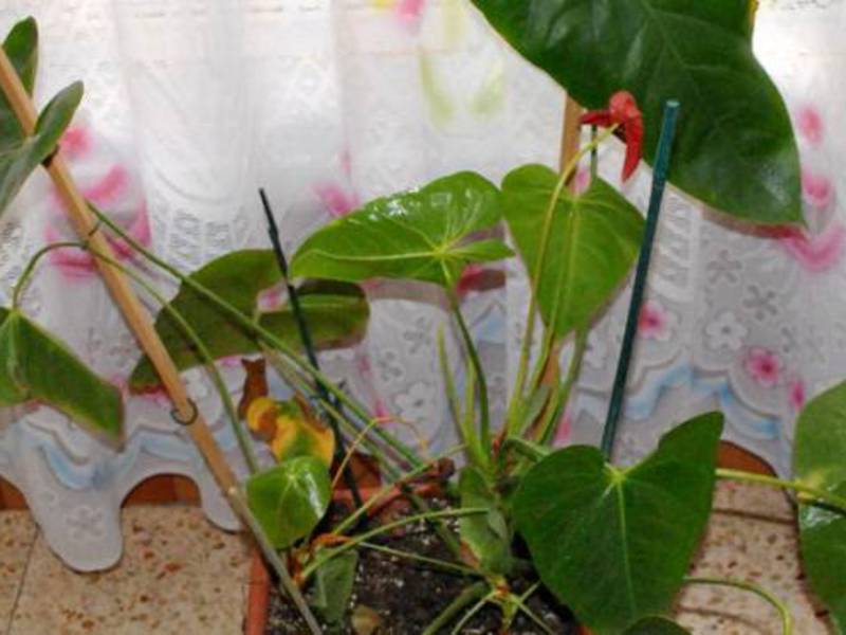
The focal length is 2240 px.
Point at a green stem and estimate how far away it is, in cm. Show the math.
Position in the image: (257, 331)
Opposite edges: (89, 204), (419, 458)
Apparent size = sqrt((419 - 89)**2 + (458 - 204)**2) = 416 px
True size ~ 36.2 cm
Distance = focal length * true size / apparent size = 2240 * 36.2 / 416 = 194.9 cm
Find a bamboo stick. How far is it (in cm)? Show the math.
Position in the image: (564, 161)
Opposite edges: (551, 385), (574, 100)
Apparent size = sqrt((574 - 551)**2 + (385 - 100)**2) = 286 px
True size ~ 24.3 cm
Distance = focal length * true size / apparent size = 2240 * 24.3 / 286 = 190.3 cm
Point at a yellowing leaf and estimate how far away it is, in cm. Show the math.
Position in the image: (291, 430)
Opposite edges: (249, 407), (333, 453)
Apparent size = sqrt((333 - 249)**2 + (453 - 407)**2) = 96 px
True size ~ 8.6 cm
Distance = focal length * true size / apparent size = 2240 * 8.6 / 96 = 200.7 cm
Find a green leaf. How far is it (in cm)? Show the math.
Position in the image: (242, 294)
Opposite edges: (155, 328), (363, 292)
Apparent size = sqrt((363 - 155)**2 + (328 - 292)**2) = 211 px
True size ~ 19.3 cm
Distance = focal length * true size / apparent size = 2240 * 19.3 / 211 = 204.9 cm
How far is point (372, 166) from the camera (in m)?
2.13
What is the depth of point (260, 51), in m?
2.09
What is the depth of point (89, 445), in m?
2.31
